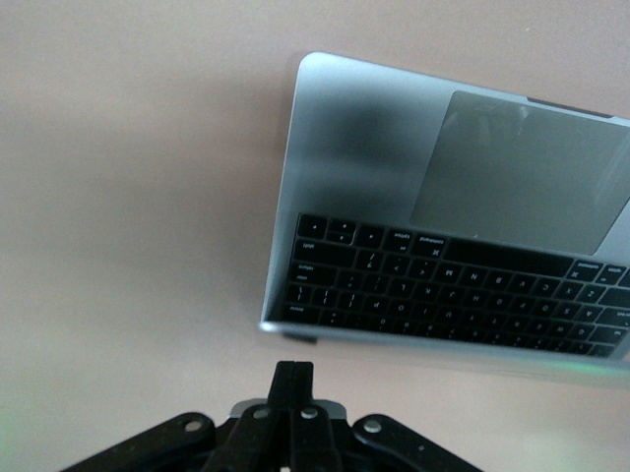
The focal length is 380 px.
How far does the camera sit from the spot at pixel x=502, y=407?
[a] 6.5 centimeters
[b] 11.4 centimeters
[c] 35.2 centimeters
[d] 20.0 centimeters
c
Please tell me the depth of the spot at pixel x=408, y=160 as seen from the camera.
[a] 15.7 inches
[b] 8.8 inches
b
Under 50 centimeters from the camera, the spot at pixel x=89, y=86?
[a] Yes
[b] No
a
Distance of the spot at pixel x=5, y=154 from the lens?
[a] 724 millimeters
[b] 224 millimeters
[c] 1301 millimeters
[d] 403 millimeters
b
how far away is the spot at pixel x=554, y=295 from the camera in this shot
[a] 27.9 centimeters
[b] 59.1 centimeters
a
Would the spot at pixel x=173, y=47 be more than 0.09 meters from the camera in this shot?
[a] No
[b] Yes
b
